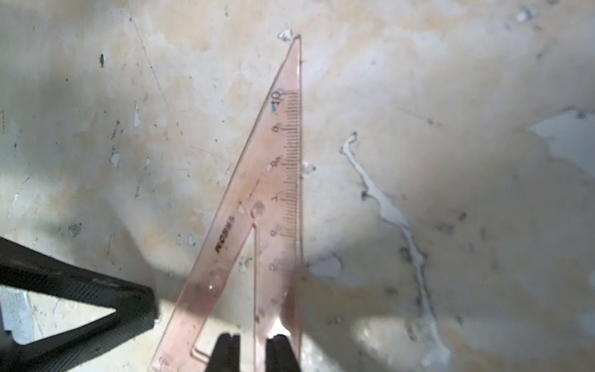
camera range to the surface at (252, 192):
115 mm
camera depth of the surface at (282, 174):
110 mm
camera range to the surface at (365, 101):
96 mm
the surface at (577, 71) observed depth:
77 mm
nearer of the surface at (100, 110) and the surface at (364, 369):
The surface at (364, 369)
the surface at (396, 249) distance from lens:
96 mm
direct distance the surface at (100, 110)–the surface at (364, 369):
151 mm
